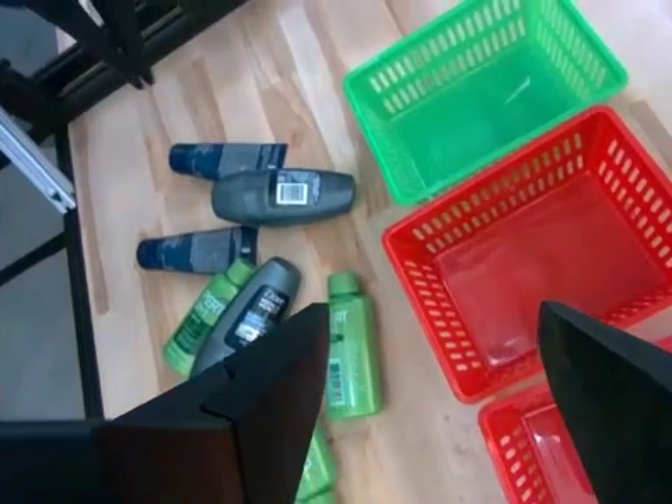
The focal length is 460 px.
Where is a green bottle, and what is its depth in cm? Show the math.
Pixel: (227, 282)
Endpoints: (172, 367), (242, 259)
Size in the image = √((242 - 172)² + (367 - 259)²) = 129 px
Actual size ≈ 9.8 cm
Depth = focal length · actual size / size in the image = 460 · 9.8 / 129 = 34.9 cm
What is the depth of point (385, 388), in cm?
31.6
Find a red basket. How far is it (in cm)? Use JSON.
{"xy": [569, 228], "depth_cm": 30.0}
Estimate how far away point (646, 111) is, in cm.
30.4
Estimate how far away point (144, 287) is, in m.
0.409
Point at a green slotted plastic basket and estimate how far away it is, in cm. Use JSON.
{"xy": [507, 65], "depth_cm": 34.3}
